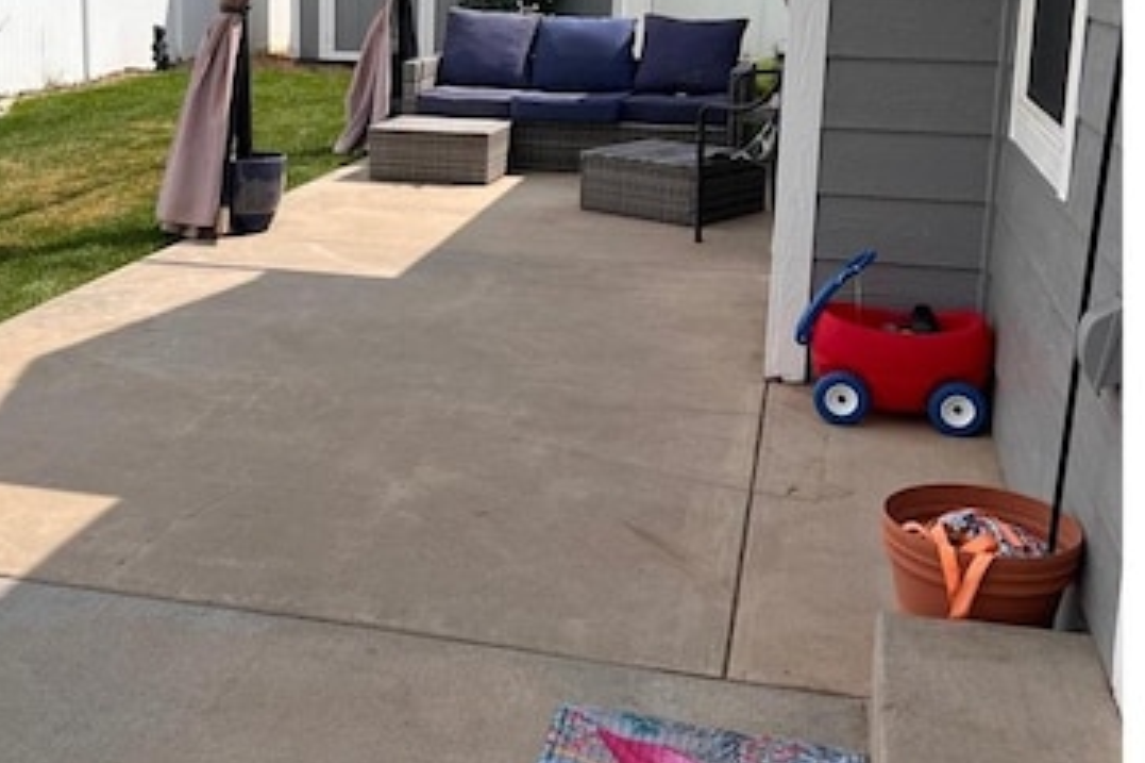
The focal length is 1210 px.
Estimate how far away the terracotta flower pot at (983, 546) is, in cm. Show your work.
Opposite edges: (885, 551), (1085, 551)
Real size ≈ 38.4 cm
Apparent size = 1085 − 885 = 200 px
Distance = focal length × real size / apparent size = 1210 × 38.4 / 200 = 232.3 cm
